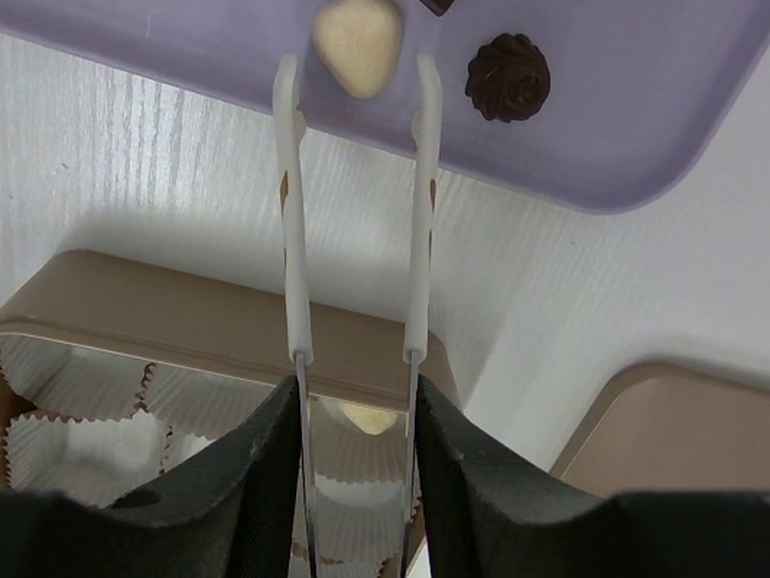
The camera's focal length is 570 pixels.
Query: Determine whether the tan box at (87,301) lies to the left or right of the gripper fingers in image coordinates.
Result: left
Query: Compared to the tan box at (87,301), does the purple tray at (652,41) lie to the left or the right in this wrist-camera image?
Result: right
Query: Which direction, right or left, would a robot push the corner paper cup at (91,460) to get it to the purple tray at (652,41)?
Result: right
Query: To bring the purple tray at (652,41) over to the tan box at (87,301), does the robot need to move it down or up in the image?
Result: down
